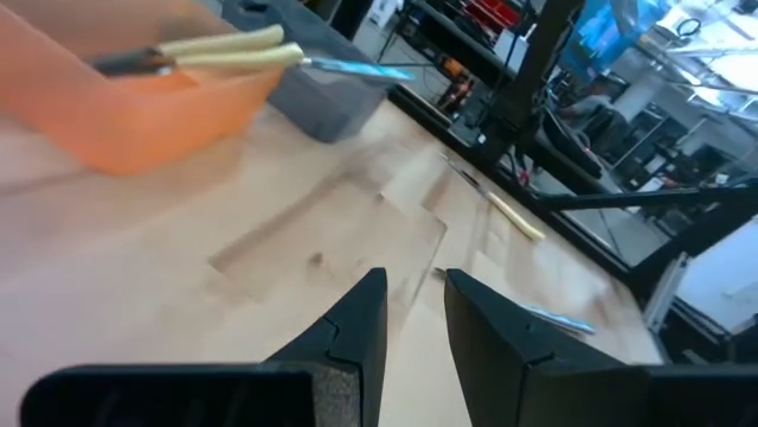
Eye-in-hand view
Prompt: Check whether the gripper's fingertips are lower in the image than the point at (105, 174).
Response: Yes

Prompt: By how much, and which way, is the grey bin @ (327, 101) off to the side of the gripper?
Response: Left: 0.071 m

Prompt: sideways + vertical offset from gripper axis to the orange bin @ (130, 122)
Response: Left: 0.154 m, up: 0.032 m

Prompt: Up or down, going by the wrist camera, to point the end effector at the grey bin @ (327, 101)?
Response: Up

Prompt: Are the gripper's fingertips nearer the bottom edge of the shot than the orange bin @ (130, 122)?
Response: Yes

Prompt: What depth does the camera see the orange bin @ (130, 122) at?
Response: Roughly 0.217 m

